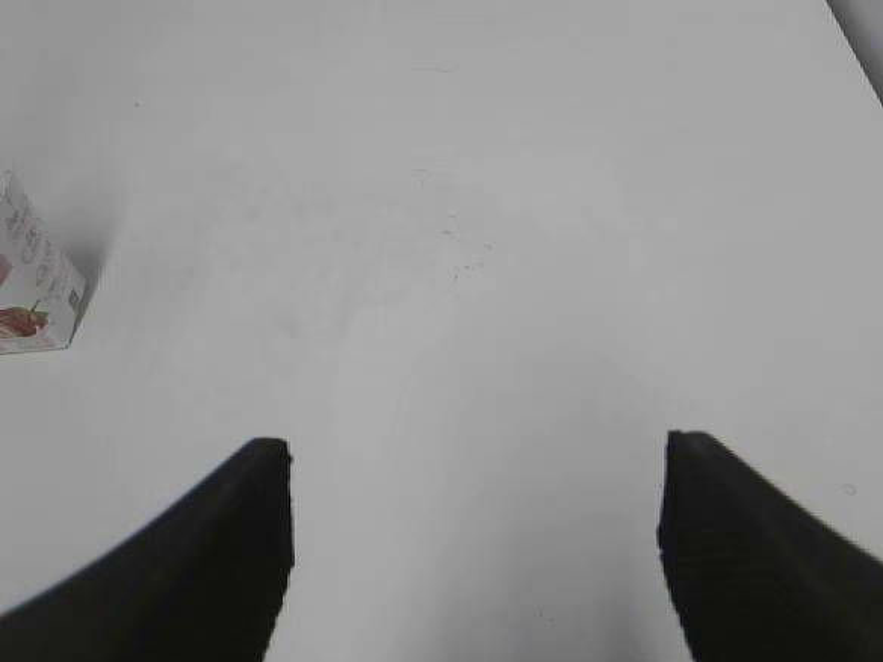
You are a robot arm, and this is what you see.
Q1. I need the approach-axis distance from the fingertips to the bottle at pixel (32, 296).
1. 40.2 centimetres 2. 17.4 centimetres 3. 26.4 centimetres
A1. 3

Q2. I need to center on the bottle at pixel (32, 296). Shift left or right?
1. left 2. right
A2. 1

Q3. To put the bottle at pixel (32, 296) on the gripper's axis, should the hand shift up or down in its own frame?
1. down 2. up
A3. 1

